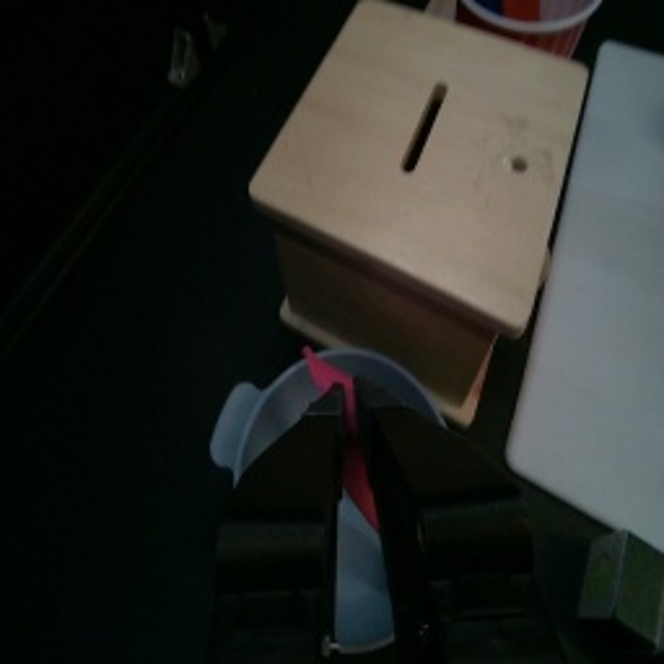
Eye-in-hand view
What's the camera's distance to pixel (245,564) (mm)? 70 millimeters
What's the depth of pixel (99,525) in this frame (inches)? 12.1 inches
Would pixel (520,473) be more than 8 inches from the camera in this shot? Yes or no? yes
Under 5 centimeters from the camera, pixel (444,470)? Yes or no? no
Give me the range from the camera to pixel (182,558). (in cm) 29.5 centimeters
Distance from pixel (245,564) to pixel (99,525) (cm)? 30.0 centimeters
